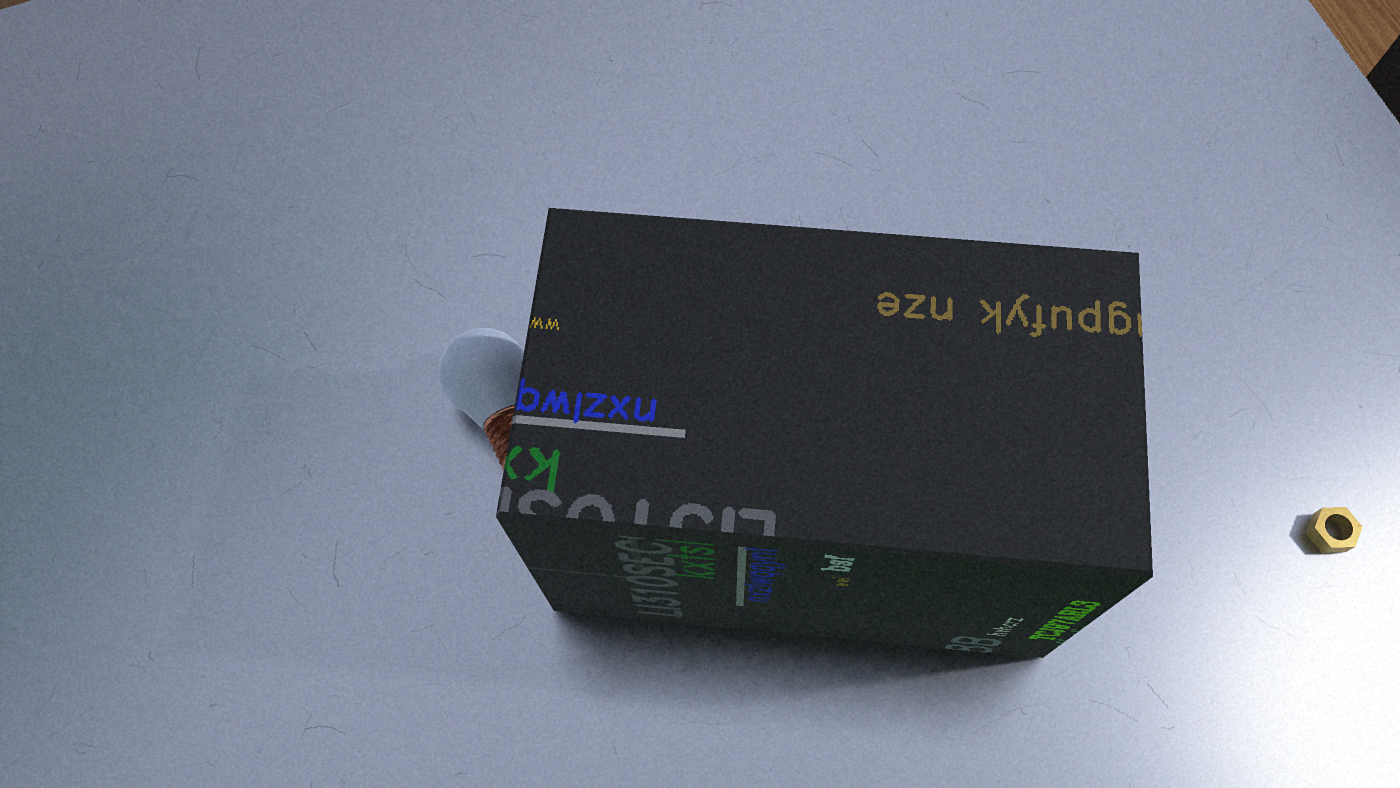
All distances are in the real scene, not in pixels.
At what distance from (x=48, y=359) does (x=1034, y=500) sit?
24.8 cm

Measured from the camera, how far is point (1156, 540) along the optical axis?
28.4 centimetres

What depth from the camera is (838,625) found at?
0.263 m

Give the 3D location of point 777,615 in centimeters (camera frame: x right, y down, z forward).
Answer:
(1.7, 4.8, 26.0)

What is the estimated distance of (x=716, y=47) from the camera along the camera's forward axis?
0.341 m

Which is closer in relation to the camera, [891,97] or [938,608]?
[938,608]

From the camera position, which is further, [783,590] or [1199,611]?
[1199,611]

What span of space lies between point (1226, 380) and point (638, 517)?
170 millimetres

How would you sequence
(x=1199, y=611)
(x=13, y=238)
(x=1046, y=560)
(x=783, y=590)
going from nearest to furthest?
(x=1046, y=560) → (x=783, y=590) → (x=1199, y=611) → (x=13, y=238)

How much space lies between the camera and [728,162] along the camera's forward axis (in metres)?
0.326

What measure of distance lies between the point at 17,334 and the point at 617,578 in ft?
0.596

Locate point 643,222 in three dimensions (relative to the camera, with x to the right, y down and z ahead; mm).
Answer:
(-11, -33, 230)

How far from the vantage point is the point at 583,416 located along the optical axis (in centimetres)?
21.5

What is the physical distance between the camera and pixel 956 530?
8.09 inches

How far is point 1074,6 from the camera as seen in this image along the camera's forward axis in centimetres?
34.4

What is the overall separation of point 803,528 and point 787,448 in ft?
0.048

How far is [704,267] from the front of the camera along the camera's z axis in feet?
0.741
